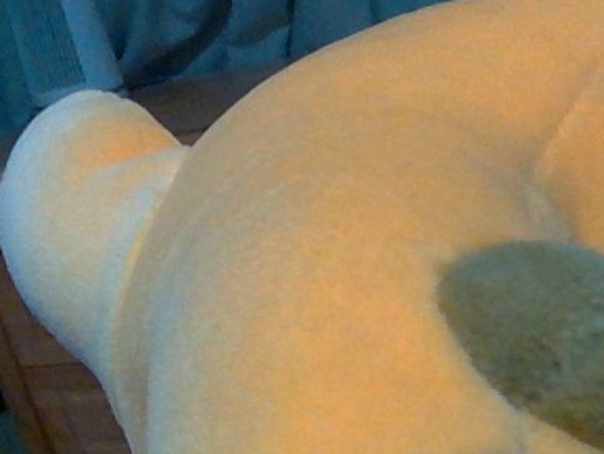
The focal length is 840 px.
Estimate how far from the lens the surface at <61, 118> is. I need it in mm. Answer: 166 mm
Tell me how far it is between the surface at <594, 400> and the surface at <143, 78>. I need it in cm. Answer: 108.0 cm
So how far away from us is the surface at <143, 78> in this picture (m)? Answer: 1.097 m
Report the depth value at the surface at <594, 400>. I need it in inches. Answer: 2.5 in
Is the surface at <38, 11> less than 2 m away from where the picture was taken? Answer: Yes
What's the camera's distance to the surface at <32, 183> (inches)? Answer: 6.1 in
